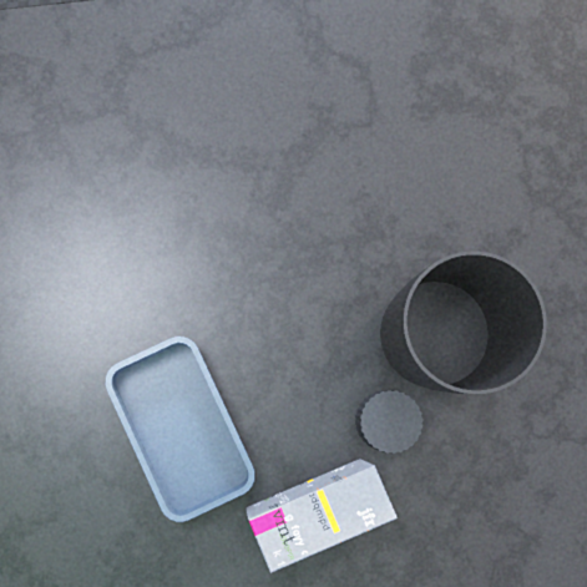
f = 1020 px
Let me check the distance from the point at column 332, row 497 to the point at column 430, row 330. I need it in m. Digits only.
0.146
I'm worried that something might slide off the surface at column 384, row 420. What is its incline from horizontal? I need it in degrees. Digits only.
0
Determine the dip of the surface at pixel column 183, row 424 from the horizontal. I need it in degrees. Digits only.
0
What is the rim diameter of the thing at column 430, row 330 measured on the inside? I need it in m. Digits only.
0.080
